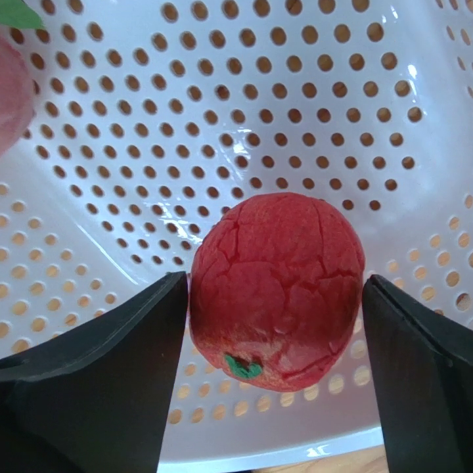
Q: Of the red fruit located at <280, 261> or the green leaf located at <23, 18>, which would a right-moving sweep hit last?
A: the red fruit
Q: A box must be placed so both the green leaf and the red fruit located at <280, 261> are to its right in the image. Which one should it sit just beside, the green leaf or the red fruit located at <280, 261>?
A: the green leaf
